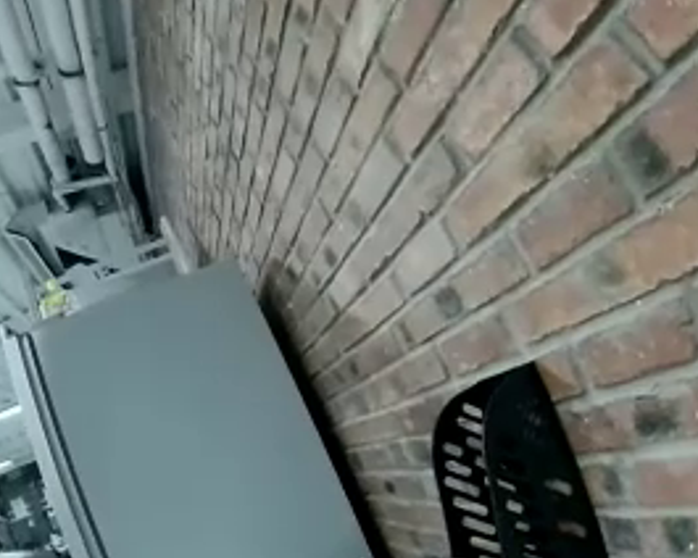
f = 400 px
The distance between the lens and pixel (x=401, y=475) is 67 centimetres.
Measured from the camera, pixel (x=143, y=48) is 118 centimetres away.
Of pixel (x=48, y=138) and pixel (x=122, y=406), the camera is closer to pixel (x=122, y=406).
